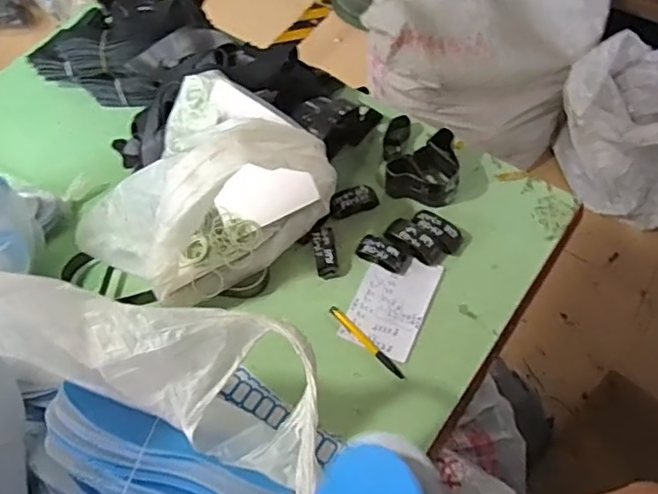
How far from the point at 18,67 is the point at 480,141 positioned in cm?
115.6

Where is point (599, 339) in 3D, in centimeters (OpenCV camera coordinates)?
(72.2, 24.3, 155.2)

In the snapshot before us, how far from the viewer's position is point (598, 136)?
4.742 feet

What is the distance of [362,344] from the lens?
2.633 ft

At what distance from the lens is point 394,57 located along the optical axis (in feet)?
5.082

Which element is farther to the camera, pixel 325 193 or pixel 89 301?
pixel 325 193

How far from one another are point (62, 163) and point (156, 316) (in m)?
0.579

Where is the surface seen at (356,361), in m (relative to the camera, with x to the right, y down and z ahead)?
(0.038, 0.150, 0.791)

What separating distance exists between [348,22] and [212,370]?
6.036ft

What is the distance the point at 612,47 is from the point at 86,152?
120.0 cm

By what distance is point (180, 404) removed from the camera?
2.020 ft

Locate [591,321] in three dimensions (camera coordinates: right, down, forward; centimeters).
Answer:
(71.0, 19.6, 157.2)

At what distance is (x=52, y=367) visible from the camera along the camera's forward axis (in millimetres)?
609

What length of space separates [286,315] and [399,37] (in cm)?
93.7

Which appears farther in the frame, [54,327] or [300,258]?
[300,258]

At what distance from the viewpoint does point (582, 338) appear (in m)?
1.527

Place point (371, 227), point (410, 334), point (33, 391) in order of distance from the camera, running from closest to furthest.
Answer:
point (33, 391)
point (410, 334)
point (371, 227)

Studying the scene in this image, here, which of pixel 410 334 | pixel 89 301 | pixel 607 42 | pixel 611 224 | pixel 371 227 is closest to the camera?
pixel 89 301

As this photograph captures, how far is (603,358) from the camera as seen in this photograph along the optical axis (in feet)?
5.078

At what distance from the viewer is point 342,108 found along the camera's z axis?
907mm

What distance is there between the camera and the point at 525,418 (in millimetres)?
1345

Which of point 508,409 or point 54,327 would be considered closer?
point 54,327

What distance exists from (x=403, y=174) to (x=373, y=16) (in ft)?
2.770
